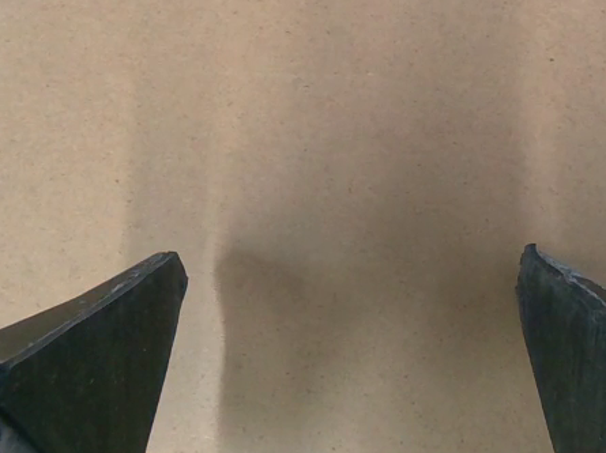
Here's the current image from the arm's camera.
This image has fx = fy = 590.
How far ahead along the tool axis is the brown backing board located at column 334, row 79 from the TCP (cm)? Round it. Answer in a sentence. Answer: The remaining forward travel before the fingers are even with the brown backing board located at column 334, row 79 is 5 cm.
